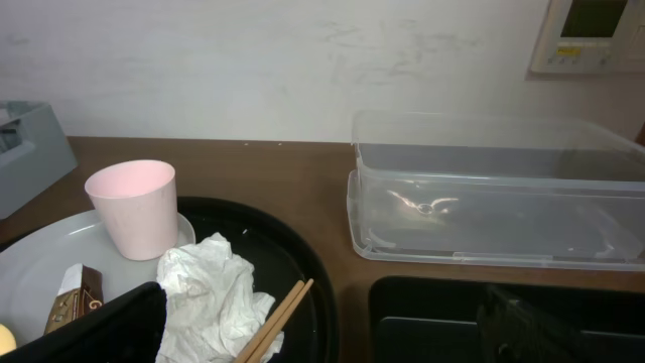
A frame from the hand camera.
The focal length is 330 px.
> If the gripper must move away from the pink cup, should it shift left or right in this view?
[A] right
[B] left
A
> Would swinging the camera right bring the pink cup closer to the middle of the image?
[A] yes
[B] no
B
